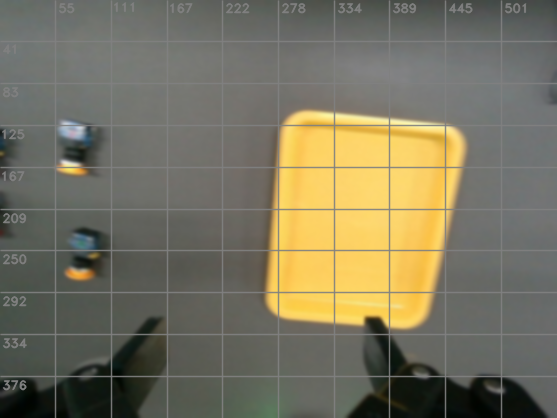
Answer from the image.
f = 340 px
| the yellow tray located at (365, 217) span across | 272mm |
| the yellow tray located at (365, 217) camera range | 538mm |
